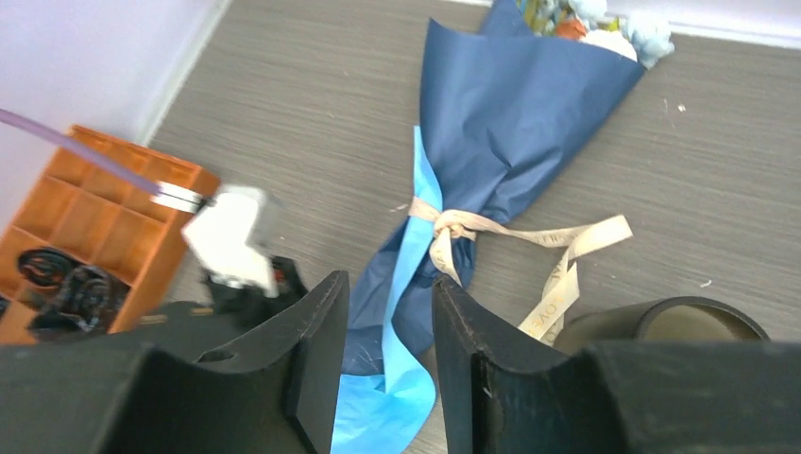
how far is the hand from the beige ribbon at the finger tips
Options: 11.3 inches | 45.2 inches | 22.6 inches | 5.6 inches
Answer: 11.3 inches
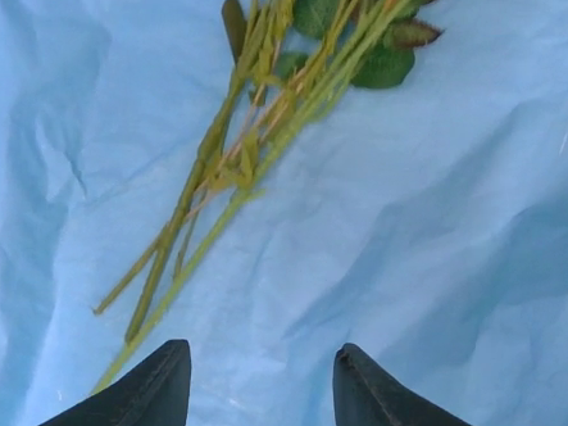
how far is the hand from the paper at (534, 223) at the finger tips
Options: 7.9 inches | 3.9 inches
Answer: 7.9 inches
